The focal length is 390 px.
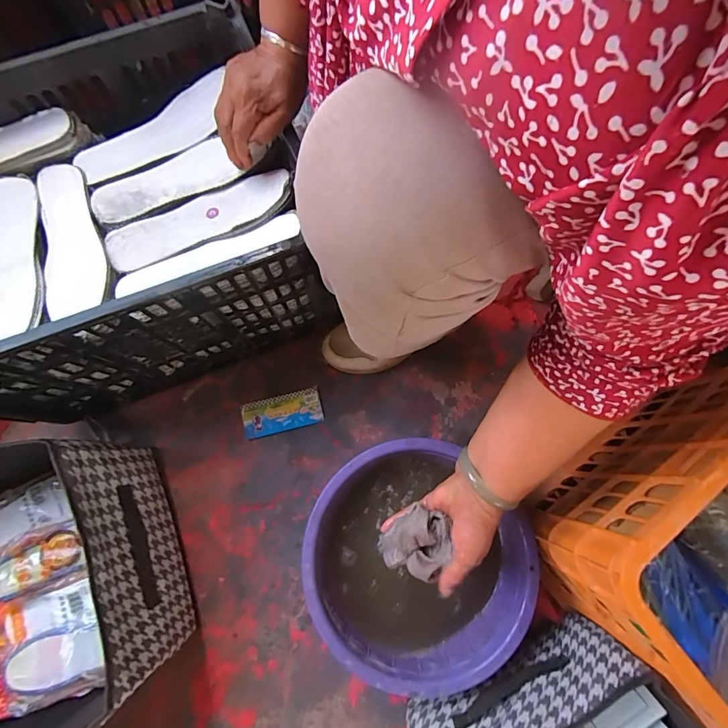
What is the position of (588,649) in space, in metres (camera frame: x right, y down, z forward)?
(0.268, 0.341, 0.465)

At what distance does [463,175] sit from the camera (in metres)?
0.175

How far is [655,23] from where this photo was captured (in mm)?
101

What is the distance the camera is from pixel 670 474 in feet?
1.337

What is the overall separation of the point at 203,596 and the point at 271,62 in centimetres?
69.1

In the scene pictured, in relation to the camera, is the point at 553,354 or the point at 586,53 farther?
the point at 553,354

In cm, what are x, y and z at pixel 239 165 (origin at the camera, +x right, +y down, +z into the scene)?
(-14.8, -23.7, 46.3)

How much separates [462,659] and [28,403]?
657 millimetres

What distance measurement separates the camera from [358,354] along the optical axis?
616mm

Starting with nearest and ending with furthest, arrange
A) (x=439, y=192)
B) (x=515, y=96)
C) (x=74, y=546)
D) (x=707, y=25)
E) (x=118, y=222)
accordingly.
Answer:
(x=707, y=25) < (x=515, y=96) < (x=439, y=192) < (x=118, y=222) < (x=74, y=546)

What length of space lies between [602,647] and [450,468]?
26.0 centimetres

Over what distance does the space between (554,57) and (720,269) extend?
87mm

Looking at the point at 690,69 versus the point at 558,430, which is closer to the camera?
the point at 690,69

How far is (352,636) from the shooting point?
493 mm

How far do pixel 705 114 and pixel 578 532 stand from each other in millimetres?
436

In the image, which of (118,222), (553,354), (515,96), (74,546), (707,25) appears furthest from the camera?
(74,546)

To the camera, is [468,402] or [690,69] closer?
[690,69]

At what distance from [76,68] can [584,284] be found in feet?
2.034

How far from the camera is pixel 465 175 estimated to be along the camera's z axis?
0.573 feet

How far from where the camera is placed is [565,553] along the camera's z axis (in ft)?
1.404

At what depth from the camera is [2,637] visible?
0.522m

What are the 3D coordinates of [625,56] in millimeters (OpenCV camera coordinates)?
(72, -85, 107)

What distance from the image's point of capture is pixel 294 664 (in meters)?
0.560
